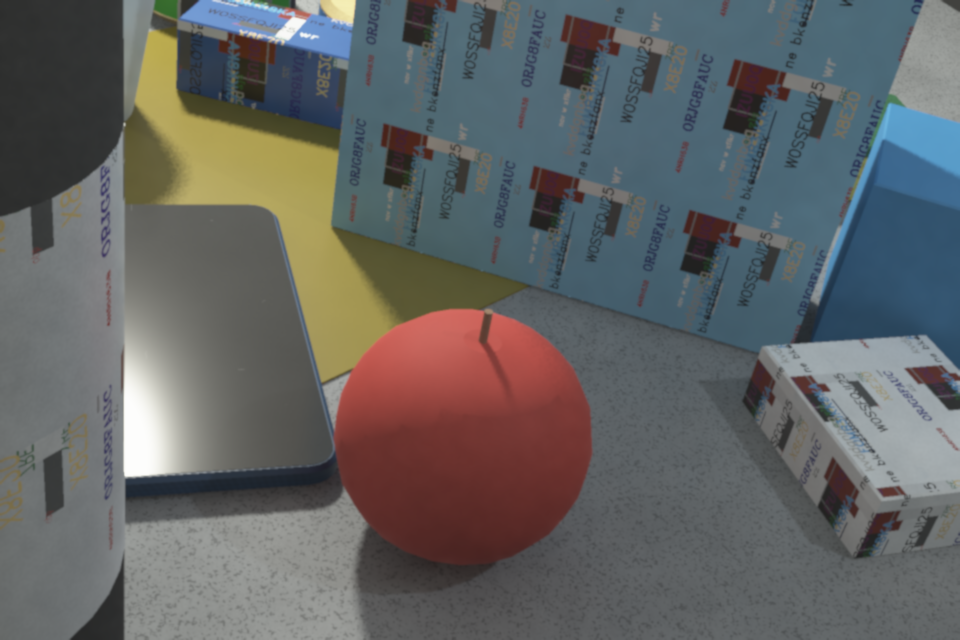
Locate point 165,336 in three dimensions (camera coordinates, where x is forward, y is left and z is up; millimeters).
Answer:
(427, 107, -6)

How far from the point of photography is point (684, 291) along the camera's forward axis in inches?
19.13

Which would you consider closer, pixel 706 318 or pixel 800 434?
pixel 800 434

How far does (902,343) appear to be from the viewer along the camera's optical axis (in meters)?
0.465

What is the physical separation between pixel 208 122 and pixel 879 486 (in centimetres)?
33.7

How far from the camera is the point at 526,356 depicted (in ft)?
1.151

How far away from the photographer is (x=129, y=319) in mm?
432

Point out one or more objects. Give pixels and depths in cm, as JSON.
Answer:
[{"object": "box", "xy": [868, 436], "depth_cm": 41.6}]

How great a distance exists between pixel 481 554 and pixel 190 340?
0.139 metres

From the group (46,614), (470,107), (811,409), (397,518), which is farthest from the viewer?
(470,107)

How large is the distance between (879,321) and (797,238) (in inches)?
1.97

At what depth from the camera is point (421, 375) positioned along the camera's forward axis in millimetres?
341

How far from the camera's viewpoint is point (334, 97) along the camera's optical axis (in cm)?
57.7

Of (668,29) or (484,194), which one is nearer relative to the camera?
(668,29)

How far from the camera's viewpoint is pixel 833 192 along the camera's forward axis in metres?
0.448

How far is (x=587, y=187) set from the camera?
47.4cm

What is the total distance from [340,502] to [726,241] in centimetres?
17.9

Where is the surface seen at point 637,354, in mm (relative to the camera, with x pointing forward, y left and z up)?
(480, -60, -13)
